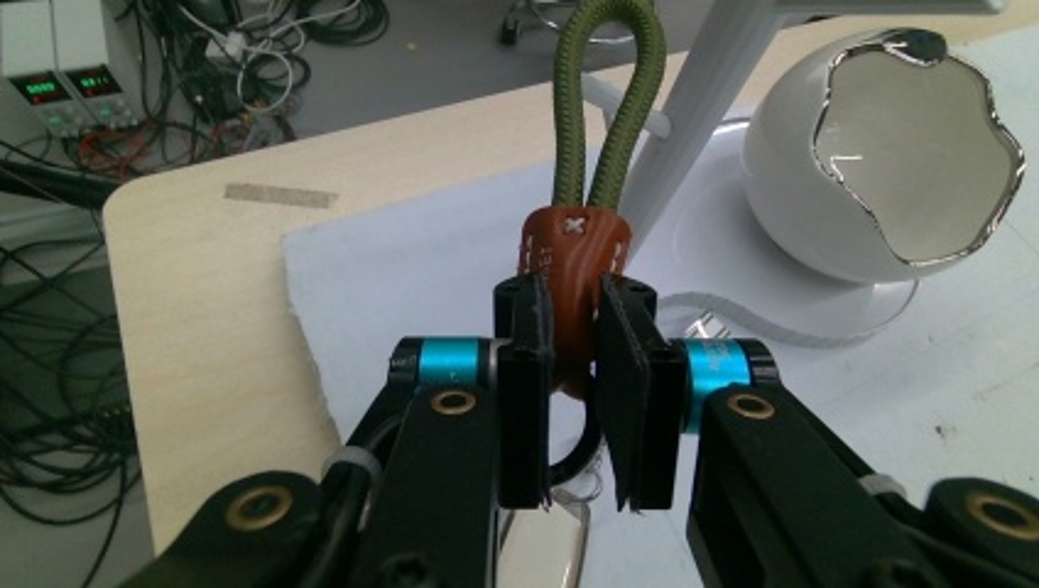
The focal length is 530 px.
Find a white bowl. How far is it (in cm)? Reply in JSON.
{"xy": [885, 158], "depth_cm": 32.1}
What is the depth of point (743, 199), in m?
0.336
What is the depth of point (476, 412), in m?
0.066
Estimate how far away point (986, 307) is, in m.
0.340
